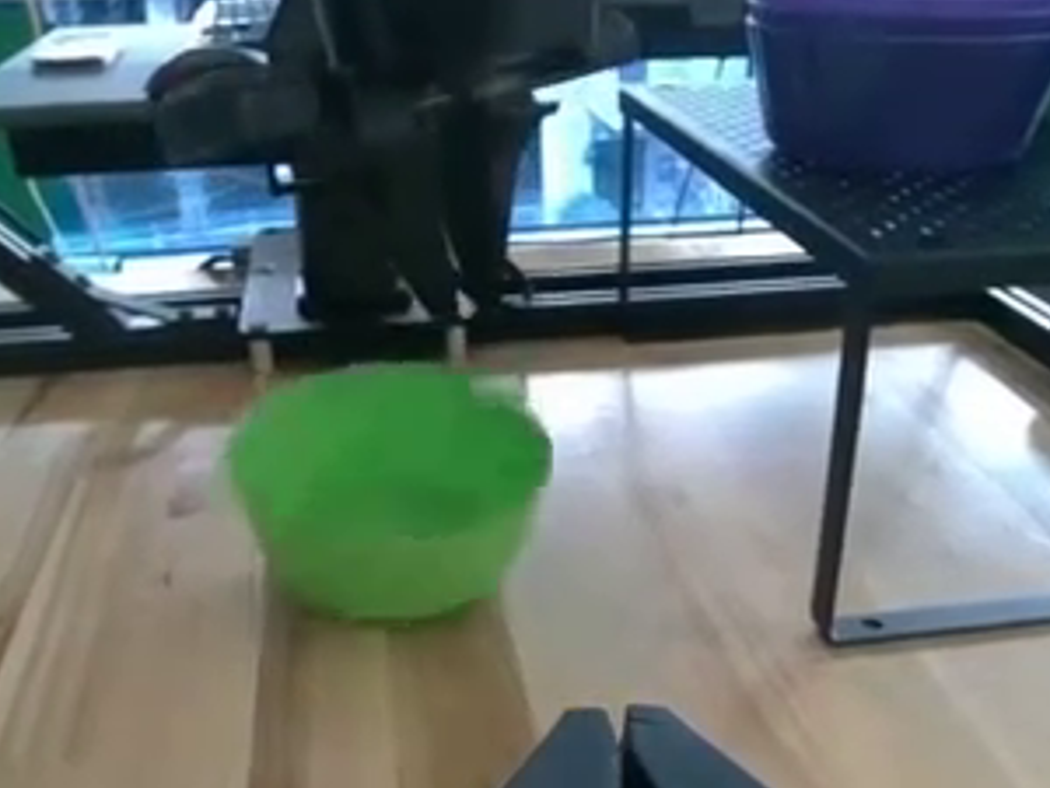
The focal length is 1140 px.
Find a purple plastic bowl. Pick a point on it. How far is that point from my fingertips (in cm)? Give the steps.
Where the fingertips would meet: pixel (627, 757), depth ~ 10.9 cm
Purple plastic bowl: pixel (883, 103), depth ~ 39.5 cm
Ahead = object depth - fingertip depth = 39.5 - 10.9 = 28.6 cm
Right of the fingertips ~ 11.7 cm
Down from the fingertips ~ -17.9 cm
Distance = sqrt(ahead**2 + right**2 + down**2) = sqrt(28.6**2 + 11.7**2 + (-17.9)**2) = 35.7 cm
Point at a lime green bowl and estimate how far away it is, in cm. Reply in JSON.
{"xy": [393, 464], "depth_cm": 47.1}
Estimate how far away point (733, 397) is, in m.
0.576
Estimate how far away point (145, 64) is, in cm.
114.6
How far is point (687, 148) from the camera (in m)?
0.477
